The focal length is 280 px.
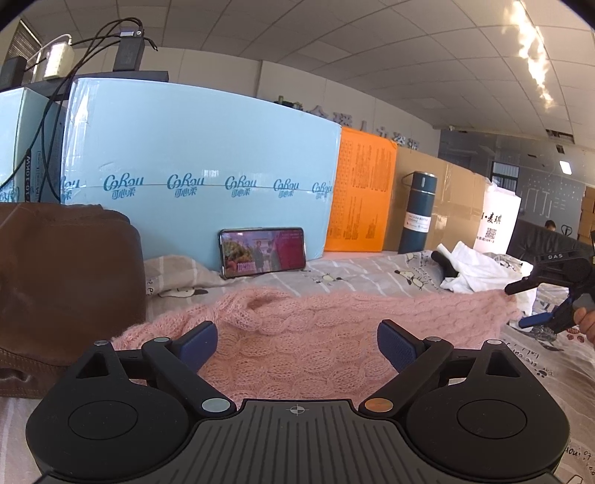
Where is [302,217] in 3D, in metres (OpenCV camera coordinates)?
(0.006, -0.070, 0.498)

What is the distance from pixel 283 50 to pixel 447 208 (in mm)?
3621

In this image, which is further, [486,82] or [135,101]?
[486,82]

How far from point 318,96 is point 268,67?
0.98 metres

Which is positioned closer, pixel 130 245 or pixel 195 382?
pixel 195 382

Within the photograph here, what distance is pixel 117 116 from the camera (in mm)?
253

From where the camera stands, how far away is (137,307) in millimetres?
191

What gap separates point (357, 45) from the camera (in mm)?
2641

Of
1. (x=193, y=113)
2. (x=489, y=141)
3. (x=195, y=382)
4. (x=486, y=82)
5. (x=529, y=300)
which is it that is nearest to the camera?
(x=195, y=382)

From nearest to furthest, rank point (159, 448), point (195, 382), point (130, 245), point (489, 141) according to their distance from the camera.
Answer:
point (159, 448), point (195, 382), point (130, 245), point (489, 141)

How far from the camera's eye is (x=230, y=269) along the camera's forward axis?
1.316 ft

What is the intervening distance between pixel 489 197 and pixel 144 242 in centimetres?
105.2

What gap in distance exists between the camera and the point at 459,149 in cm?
534.7

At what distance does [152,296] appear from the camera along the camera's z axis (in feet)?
0.94

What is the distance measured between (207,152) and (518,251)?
209.4cm

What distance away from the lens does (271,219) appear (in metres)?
0.46

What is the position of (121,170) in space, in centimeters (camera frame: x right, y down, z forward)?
(-21.8, -10.6, 28.0)

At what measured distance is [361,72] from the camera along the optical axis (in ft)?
11.48

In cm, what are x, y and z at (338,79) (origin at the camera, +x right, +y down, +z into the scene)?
(66.9, -297.9, 396.6)

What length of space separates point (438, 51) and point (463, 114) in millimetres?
2393

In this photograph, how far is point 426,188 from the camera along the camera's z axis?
600 millimetres

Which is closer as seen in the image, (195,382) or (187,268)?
(195,382)

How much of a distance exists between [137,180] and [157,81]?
0.13 metres
